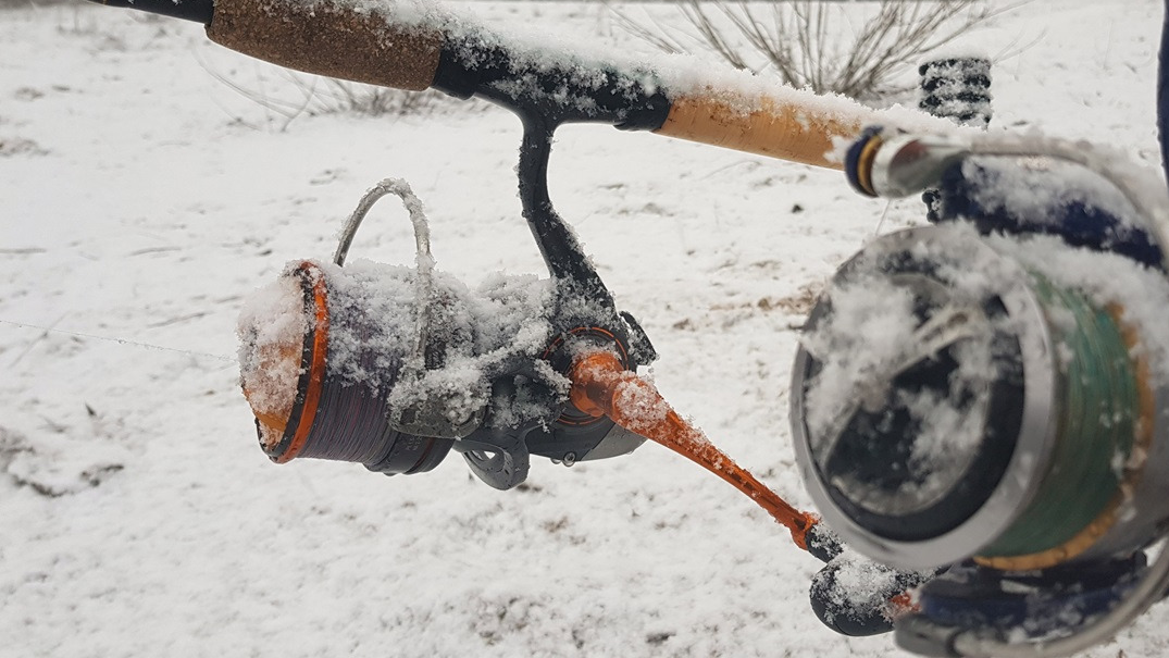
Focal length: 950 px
What's the depth of the reel body at (1030, 400) in this frame in meters? Round it.
Answer: 0.16 m.
What's the depth of the surface at (933, 372) in this frame in meters? Round it.
Answer: 0.18 m.
What's the depth of the surface at (1017, 439) in this frame in meters? Round it.
Answer: 0.16 m.
What's the depth of the surface at (1042, 455) in this frame in meters? Round it.
Answer: 0.16 m.
What's the depth of the surface at (877, 419) in this frame in meters? Round it.
Answer: 0.18 m.
